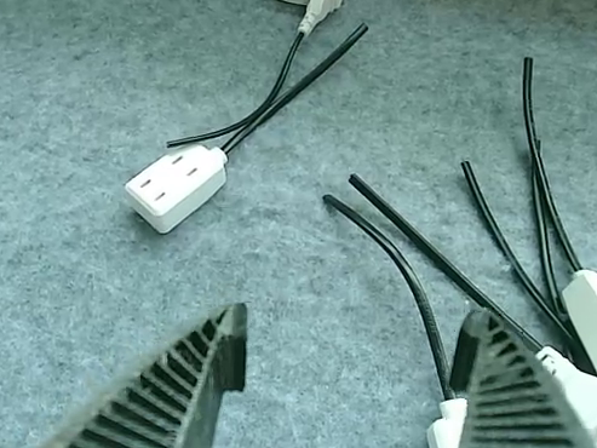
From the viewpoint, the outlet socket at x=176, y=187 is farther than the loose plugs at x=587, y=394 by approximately 6.6cm.
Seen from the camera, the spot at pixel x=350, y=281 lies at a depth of 27.8cm.
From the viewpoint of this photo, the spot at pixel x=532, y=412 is 9.1cm away.
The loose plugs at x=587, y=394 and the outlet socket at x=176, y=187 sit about 20.9cm from each other.
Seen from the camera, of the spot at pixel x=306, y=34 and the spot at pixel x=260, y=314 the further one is the spot at pixel x=306, y=34.
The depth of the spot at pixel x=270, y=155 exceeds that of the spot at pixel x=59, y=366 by 5.5cm.
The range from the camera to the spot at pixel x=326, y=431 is 24.4cm.
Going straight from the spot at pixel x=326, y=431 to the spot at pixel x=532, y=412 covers 16.7cm.
